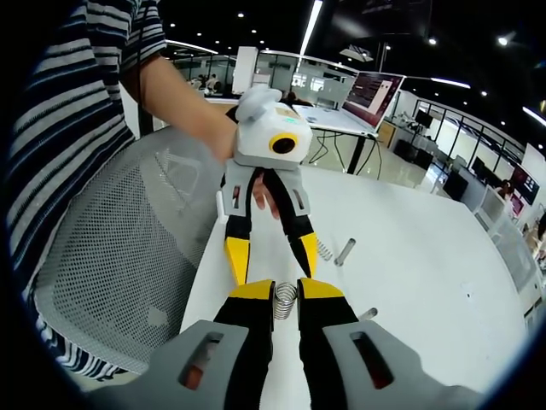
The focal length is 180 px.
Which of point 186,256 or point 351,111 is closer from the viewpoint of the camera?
point 186,256

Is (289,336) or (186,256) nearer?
(289,336)

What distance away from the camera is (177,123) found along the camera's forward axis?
21.6 centimetres

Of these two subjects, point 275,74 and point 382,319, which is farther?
point 275,74

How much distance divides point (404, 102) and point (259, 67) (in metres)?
4.76

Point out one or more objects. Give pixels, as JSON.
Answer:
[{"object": "mesh chair", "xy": [127, 257]}]

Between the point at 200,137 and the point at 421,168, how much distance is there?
5535mm

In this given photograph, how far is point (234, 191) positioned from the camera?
17.8 centimetres

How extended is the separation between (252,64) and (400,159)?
5042 millimetres

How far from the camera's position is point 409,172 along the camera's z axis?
3.40 metres

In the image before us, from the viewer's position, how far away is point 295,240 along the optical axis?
0.610 ft

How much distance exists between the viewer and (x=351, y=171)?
2.762 feet

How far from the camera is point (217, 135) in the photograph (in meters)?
0.22

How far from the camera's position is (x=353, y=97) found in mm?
668

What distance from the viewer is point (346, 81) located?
14.233ft

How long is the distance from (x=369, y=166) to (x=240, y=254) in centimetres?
338.8

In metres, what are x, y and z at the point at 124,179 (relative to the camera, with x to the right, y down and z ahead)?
(-0.203, -0.029, 0.172)

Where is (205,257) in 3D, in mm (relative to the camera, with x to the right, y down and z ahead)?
(-115, 86, 255)
